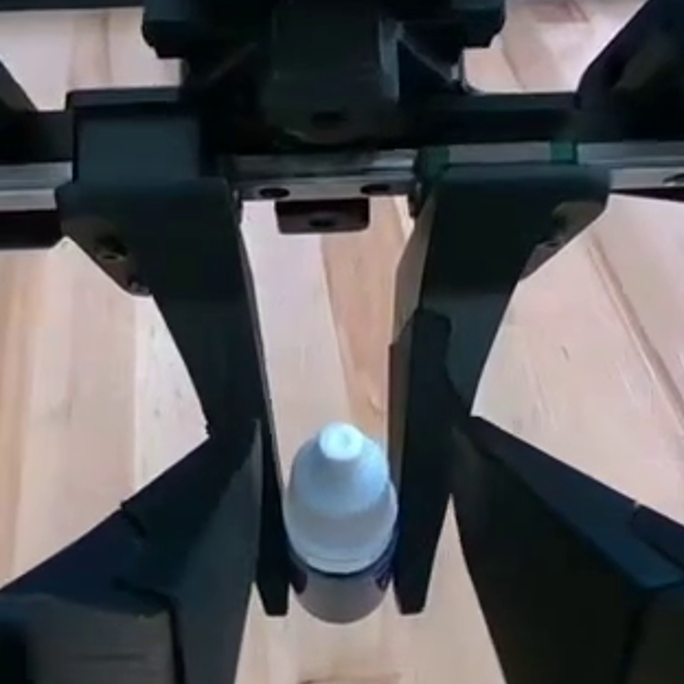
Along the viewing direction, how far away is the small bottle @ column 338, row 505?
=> 104 mm.
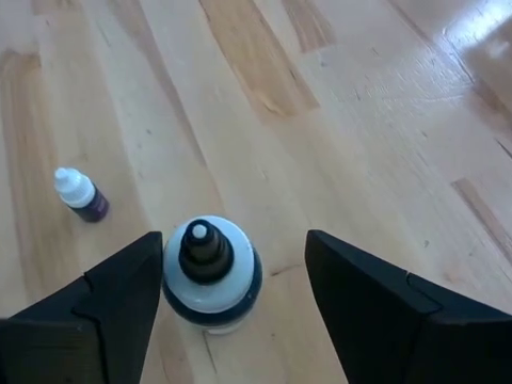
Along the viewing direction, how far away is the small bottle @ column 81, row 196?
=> 181 mm.
